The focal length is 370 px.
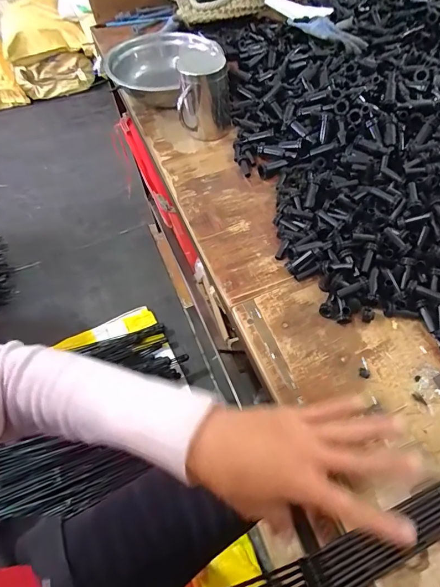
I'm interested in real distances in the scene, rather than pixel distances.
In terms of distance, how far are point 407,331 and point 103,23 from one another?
1.049 meters

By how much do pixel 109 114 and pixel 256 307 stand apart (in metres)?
1.874

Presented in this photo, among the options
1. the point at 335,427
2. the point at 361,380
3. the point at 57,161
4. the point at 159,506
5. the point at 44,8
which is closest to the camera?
the point at 335,427

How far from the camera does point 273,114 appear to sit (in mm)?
619

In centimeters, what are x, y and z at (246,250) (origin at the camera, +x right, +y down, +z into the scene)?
(3.8, -6.0, 50.0)

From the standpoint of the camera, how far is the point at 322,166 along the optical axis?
544 mm

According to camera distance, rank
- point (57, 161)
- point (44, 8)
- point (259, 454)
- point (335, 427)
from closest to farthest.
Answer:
1. point (259, 454)
2. point (335, 427)
3. point (57, 161)
4. point (44, 8)

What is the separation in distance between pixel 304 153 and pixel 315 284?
0.761 feet

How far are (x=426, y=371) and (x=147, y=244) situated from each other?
1.231 m

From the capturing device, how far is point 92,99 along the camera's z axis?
1.958 metres

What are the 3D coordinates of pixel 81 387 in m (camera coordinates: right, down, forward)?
(-0.117, 0.079, 0.349)

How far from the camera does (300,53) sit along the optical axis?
703 millimetres

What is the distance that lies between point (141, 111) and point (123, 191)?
941 mm

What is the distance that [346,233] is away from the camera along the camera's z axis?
1.552 ft

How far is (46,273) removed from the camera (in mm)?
1418

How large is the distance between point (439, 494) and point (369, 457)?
2.88 inches

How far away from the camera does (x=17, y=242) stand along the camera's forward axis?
1.526m

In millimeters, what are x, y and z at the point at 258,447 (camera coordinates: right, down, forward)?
(32, 118, 303)

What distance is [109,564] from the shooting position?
444mm

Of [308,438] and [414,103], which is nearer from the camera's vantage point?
[308,438]

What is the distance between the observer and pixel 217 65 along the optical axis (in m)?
0.538

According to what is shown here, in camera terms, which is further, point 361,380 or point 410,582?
point 361,380

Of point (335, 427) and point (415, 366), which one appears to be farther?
point (415, 366)
